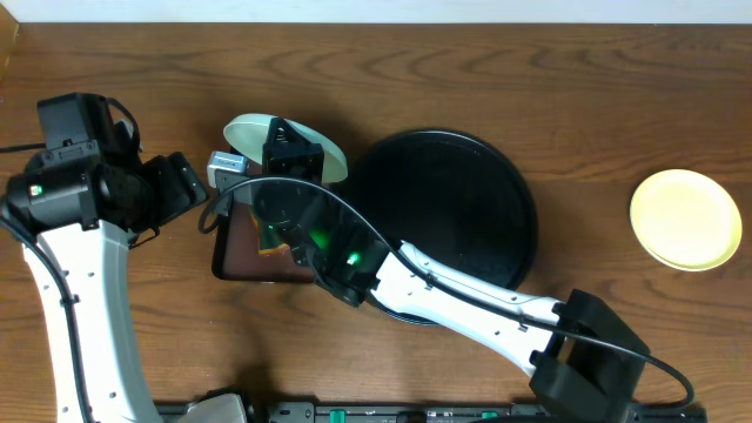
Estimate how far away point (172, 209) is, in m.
0.61
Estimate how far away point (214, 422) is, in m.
0.59
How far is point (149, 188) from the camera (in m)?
0.58
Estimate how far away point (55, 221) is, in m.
0.42
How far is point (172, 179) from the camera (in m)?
0.61
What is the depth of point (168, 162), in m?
0.61
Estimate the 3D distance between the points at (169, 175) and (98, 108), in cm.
11.5
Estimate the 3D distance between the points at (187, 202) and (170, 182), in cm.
2.9
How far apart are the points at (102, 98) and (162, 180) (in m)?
0.12
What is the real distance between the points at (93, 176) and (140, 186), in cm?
12.3
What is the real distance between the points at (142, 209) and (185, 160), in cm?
10.0
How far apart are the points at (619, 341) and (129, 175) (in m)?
0.50
